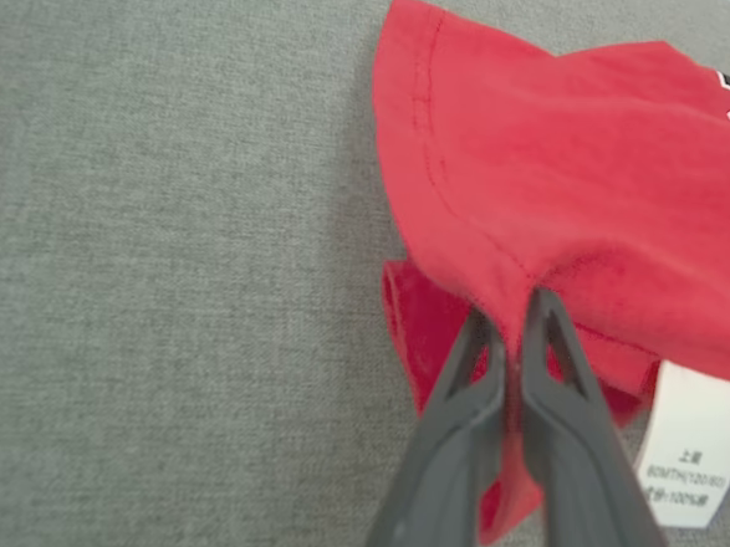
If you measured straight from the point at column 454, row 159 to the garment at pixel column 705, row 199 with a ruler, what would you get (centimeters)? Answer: 7.9cm.
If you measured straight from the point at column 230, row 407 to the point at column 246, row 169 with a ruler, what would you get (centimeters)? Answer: 6.3cm.
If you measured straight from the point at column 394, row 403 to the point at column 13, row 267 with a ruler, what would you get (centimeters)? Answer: 8.5cm.
